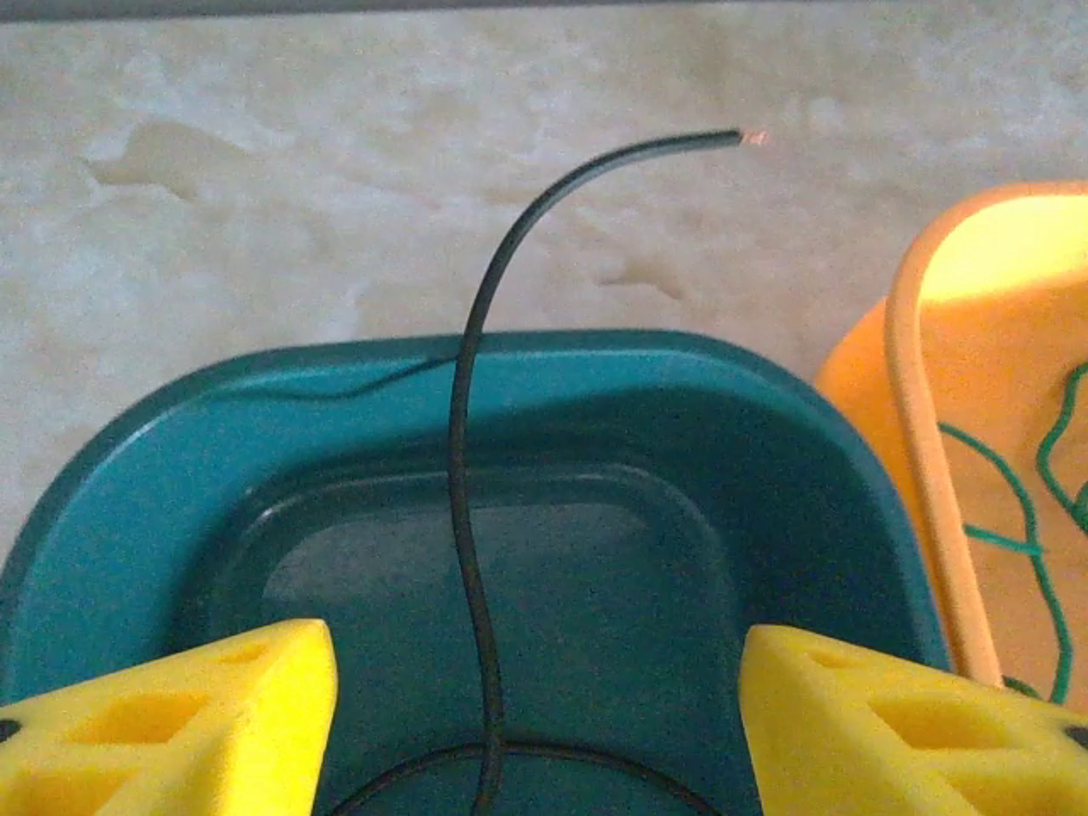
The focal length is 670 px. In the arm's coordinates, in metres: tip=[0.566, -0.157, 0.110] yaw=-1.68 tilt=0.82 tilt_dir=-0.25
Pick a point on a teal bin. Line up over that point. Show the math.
Teal bin: at (136, 495)
Spot straight below the gripper: (488, 658)
Offset right in the image ~ -0.071 m
Offset up in the image ~ 0.027 m
Image right, in the arm's axes = (cos(yaw), sin(yaw)) = (cos(-1.68), sin(-1.68)) = (-0.109, -0.994)
Image up, in the arm's axes = (-sin(yaw), cos(yaw)) = (0.994, -0.109)
Move = offset right * image right + offset up * image up = -0.071 * (-0.109, -0.994) + 0.027 * (0.994, -0.109) = (0.035, 0.068) m
New position = tip + move = (0.566, -0.157) + (0.035, 0.068) = (0.601, -0.089) m
Distance to move = sqrt(0.035**2 + 0.068**2) = 0.076 m
Lined up before the move (within 0.02 m)? 0.076 >= 0.02, so no
